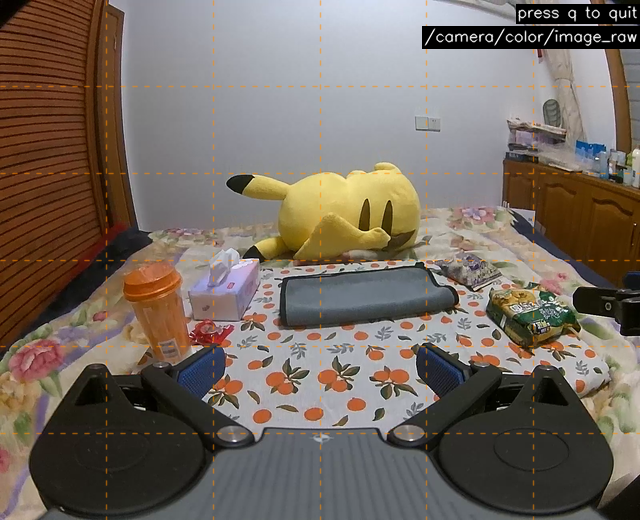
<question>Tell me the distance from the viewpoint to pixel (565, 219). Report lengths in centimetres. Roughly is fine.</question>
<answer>121</answer>
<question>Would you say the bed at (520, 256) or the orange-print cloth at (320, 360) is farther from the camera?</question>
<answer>bed</answer>
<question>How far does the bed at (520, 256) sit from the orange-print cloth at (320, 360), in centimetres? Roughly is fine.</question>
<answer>70</answer>
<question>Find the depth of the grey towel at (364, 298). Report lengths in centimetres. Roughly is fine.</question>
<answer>51</answer>
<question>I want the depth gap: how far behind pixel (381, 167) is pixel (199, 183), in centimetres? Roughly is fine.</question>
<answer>91</answer>
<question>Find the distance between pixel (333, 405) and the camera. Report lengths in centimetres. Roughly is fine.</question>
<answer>32</answer>
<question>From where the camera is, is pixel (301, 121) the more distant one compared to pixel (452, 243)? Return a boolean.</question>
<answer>true</answer>
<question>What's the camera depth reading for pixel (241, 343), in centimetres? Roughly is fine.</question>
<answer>43</answer>
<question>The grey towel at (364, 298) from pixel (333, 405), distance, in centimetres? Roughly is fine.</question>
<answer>23</answer>
